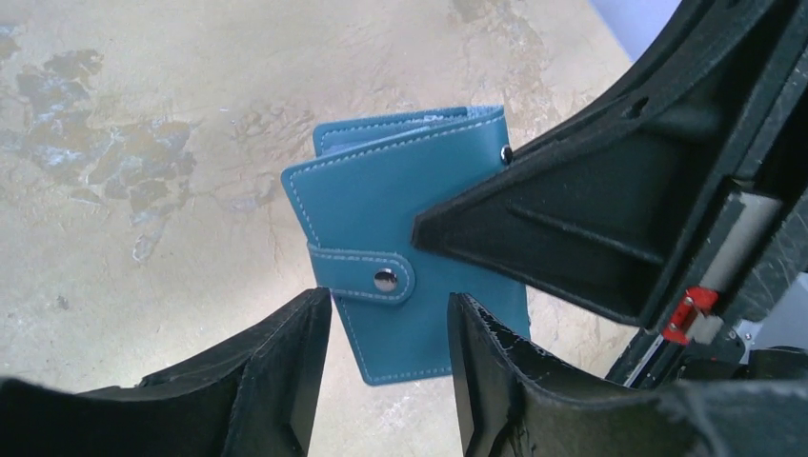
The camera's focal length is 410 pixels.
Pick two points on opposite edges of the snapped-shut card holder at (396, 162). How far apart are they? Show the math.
Real size ≈ 10.7 cm
Edges: (389, 116), (423, 377)
Apparent size = √((423 − 389)² + (377 − 116)²) = 263 px
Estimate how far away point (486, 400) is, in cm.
8.2
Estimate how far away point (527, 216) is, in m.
0.134
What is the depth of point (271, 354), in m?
0.086
